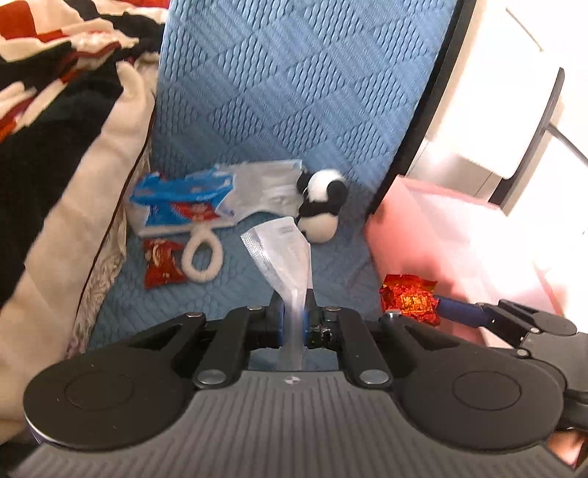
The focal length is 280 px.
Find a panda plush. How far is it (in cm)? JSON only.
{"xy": [323, 189], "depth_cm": 36.3}
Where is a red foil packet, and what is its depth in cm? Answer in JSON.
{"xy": [405, 292], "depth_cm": 21.2}
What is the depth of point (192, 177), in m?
0.325
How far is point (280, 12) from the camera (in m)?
0.254
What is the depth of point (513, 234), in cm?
43.9
